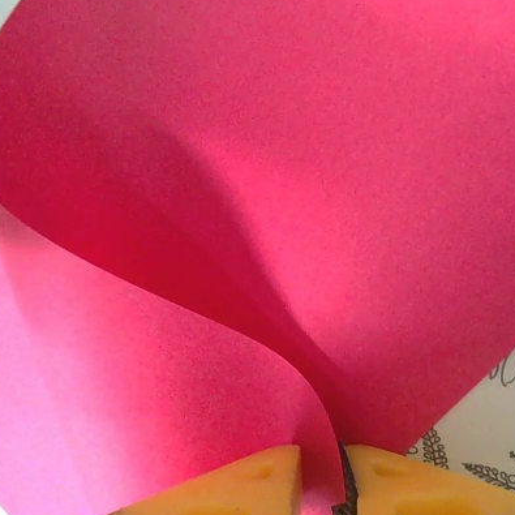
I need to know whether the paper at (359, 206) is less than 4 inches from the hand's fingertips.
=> Yes.
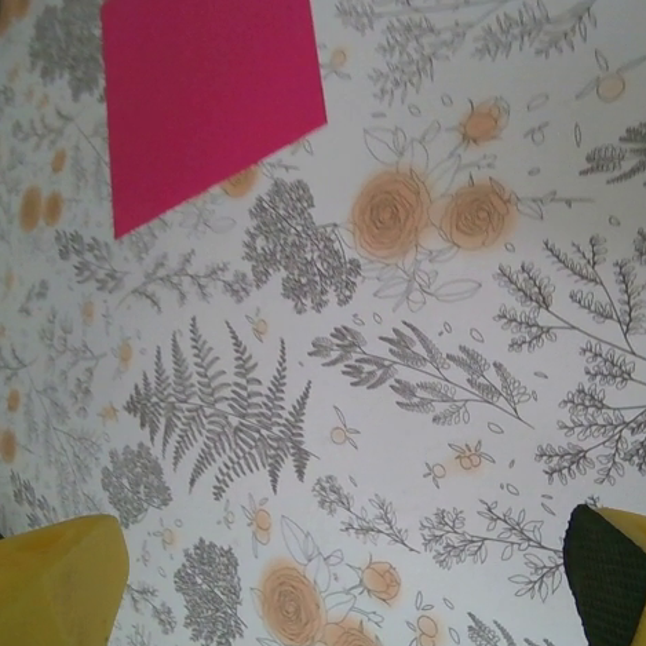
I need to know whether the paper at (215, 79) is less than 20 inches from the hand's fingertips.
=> Yes.
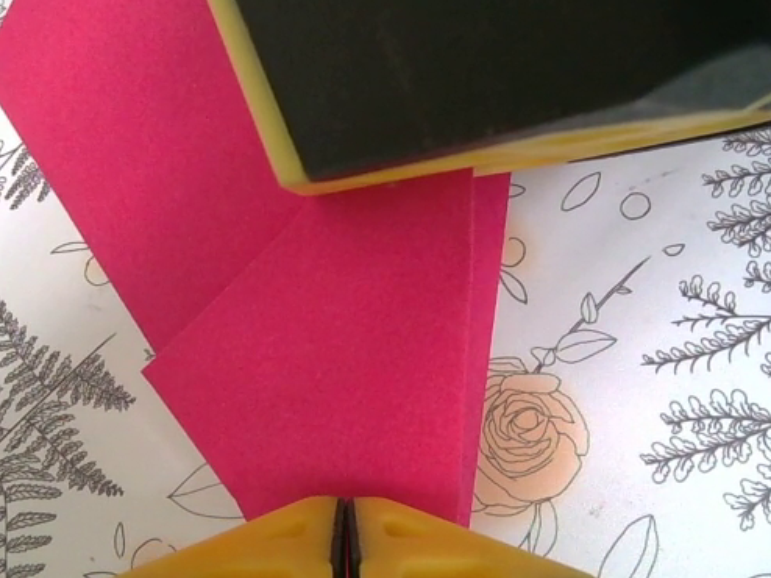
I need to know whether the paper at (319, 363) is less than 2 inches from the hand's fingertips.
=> Yes.
